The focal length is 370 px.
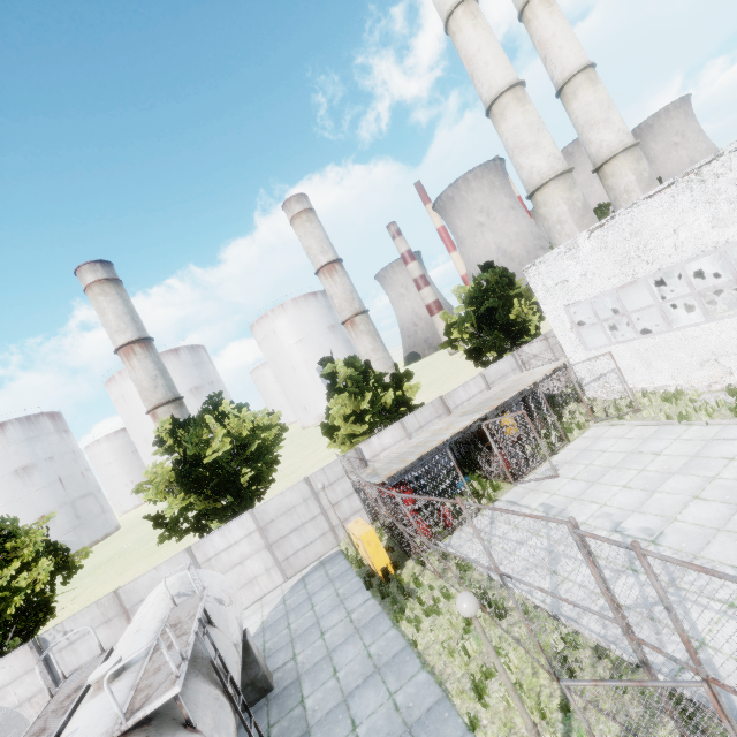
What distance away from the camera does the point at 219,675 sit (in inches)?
286

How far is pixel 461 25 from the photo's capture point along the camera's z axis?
23.1m

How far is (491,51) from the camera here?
22.8 metres

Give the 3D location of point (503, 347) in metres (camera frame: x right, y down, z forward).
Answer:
(9.73, -1.53, 26.50)

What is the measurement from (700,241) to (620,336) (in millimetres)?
8969

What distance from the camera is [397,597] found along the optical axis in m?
12.0

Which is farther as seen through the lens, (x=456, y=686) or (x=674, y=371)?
(x=674, y=371)

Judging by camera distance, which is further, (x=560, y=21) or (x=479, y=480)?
(x=560, y=21)

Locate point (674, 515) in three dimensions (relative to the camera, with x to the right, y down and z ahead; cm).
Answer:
(787, 378, 948)

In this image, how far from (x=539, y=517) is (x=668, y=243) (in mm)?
13701

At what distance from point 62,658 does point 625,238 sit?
2788 cm

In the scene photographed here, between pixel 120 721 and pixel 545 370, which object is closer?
pixel 120 721

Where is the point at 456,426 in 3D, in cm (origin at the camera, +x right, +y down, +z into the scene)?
(367, 243, 1537)

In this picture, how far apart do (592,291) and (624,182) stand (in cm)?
1444

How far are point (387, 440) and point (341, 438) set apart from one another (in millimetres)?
2820

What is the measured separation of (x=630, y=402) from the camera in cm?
1688

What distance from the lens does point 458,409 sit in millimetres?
19438

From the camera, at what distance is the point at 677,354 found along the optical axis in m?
15.0

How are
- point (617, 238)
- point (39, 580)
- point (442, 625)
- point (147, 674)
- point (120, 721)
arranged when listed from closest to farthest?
point (120, 721) → point (147, 674) → point (442, 625) → point (617, 238) → point (39, 580)

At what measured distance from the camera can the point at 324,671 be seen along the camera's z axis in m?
10.4

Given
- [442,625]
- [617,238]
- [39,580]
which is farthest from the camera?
[39,580]

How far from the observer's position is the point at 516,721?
6582 mm

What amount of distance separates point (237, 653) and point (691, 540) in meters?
11.2
